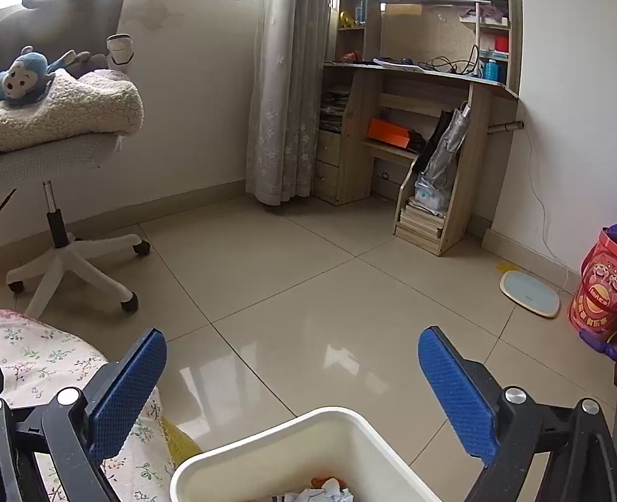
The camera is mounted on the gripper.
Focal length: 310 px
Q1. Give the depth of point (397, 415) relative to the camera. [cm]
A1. Depth: 59.3 centimeters.

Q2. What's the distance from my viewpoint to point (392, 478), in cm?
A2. Depth: 26.4 centimeters.

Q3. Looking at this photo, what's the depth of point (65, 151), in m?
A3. About 0.477 meters.

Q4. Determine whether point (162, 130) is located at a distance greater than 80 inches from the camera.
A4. No.

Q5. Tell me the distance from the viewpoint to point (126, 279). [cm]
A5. Around 90.6 centimeters.

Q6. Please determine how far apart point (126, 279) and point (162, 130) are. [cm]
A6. Around 67.7 centimeters, point to point.

